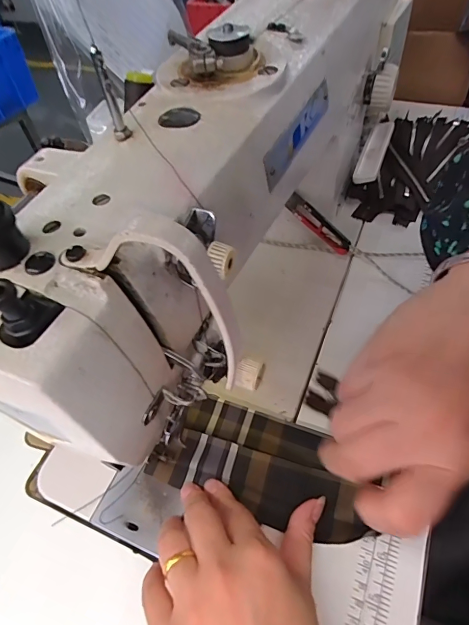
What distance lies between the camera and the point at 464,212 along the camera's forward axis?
233 mm

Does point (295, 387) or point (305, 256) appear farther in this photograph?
point (305, 256)

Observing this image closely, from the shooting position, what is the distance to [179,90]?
22.5cm

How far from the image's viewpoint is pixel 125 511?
12.06 inches

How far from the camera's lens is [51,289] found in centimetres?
14.5

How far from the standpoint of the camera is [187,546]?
0.244 metres

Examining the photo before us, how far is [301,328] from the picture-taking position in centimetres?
39.8

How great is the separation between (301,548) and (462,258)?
20.6 centimetres

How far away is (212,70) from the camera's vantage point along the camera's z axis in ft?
0.725

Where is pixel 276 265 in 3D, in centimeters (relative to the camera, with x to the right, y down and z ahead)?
(4.5, -5.1, 44.1)

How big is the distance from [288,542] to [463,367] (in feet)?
0.551

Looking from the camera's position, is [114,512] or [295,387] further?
[295,387]

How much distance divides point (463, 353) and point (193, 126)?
172mm

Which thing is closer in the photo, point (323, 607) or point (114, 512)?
point (323, 607)

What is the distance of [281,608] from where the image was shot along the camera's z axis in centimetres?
21.8

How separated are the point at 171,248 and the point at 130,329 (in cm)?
5.1

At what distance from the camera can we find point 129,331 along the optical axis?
0.160 meters

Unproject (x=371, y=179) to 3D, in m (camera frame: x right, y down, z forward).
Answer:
(0.141, -0.137, 0.415)

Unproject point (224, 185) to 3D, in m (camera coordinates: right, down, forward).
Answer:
(-0.005, -0.062, 0.197)

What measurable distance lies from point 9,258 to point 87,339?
4.5 centimetres

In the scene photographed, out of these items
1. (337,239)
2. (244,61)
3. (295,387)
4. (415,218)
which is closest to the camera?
(244,61)

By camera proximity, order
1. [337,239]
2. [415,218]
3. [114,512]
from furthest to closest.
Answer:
[415,218]
[337,239]
[114,512]

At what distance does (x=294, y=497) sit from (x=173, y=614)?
0.375 ft
